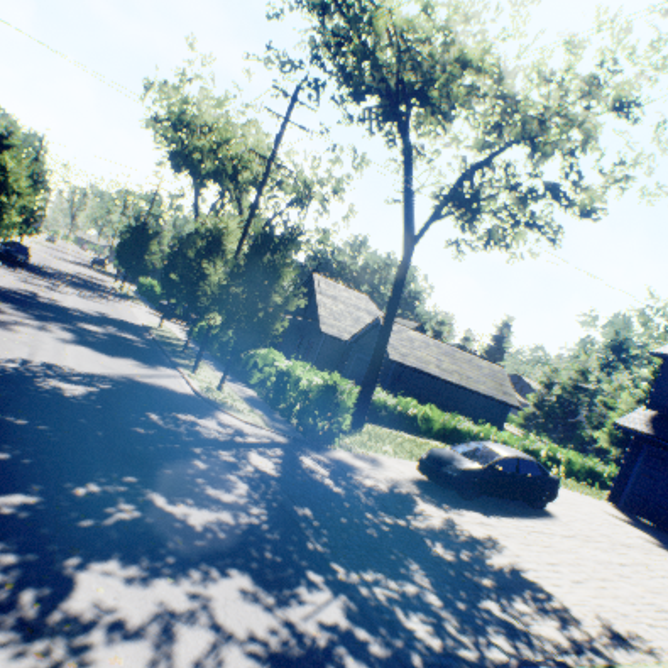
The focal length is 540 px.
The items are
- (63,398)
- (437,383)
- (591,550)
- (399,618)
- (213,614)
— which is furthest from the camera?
(437,383)

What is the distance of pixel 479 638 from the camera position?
8.37 meters

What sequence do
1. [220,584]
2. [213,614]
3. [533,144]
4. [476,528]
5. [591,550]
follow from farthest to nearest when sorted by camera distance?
[533,144], [591,550], [476,528], [220,584], [213,614]

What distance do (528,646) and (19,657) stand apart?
7.73m

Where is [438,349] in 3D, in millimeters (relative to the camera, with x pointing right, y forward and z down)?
(6801, 36373, 1132)

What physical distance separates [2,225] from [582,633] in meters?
31.6

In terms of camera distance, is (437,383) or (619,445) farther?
(619,445)

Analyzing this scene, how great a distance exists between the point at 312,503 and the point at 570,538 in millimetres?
8670

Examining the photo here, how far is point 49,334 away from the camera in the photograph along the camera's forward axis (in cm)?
1884

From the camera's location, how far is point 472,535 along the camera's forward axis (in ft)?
44.7

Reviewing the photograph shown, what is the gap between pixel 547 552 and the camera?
46.0 feet

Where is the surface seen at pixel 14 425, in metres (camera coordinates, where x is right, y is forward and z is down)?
(-5.92, 9.54, 1.70)

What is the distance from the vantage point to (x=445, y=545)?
40.7 ft

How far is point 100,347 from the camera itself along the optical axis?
20.1m

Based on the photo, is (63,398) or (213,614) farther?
(63,398)

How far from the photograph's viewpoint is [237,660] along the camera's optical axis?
5.63 m

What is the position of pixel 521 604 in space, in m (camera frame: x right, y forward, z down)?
(3.61, 10.53, 5.29)

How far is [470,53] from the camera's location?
20.6 meters

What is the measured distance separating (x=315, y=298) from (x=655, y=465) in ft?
87.9

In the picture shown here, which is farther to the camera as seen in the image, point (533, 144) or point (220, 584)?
point (533, 144)

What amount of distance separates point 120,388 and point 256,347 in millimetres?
5379

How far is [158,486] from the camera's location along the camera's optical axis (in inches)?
369

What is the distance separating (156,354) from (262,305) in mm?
6649
